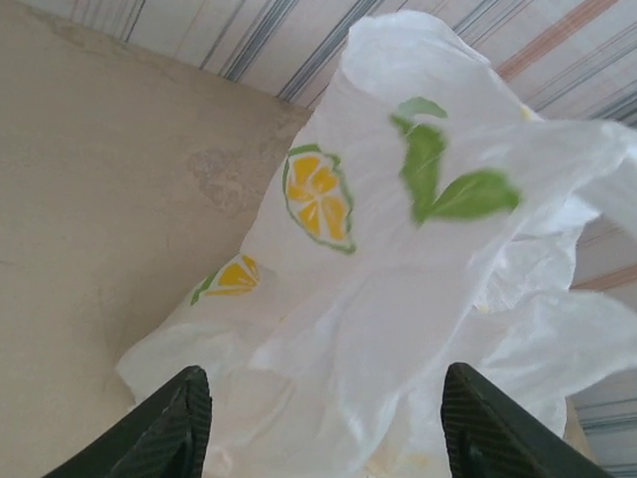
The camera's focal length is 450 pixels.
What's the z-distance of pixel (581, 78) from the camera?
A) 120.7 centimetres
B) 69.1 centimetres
B

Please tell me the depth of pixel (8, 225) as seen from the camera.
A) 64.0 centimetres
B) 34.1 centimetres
B

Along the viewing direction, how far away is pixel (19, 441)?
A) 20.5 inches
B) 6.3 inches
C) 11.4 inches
C

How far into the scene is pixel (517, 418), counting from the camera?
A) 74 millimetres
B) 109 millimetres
A

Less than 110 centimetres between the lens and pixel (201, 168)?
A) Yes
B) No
A

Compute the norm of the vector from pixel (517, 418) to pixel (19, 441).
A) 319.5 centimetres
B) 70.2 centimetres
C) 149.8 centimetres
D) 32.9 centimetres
D

